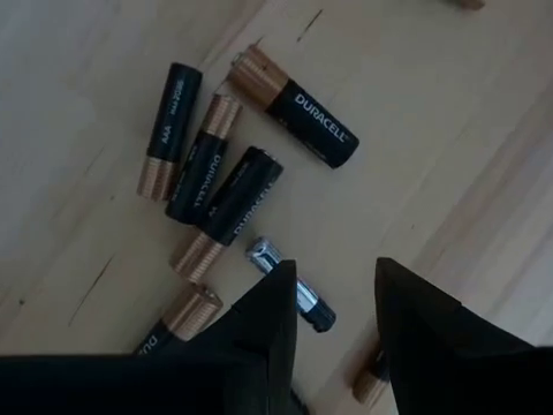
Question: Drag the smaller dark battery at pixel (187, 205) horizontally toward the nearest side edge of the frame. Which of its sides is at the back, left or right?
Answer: Right

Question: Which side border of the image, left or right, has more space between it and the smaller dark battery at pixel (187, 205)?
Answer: Right

